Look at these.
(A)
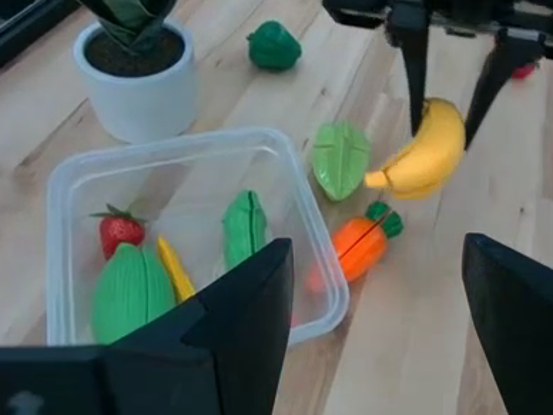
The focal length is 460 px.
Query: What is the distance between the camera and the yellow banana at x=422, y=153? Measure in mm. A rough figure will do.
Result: 279 millimeters.
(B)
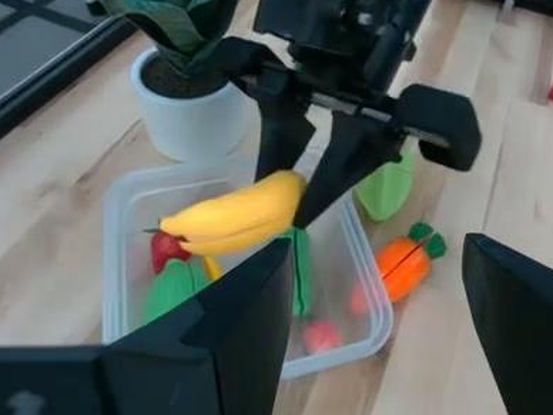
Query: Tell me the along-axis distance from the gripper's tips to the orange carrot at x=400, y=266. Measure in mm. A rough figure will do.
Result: 206 millimeters.
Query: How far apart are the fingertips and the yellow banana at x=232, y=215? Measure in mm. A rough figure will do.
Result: 155 millimeters.
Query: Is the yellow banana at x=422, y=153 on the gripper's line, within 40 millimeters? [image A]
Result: No.
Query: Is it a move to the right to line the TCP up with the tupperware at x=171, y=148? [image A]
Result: No.
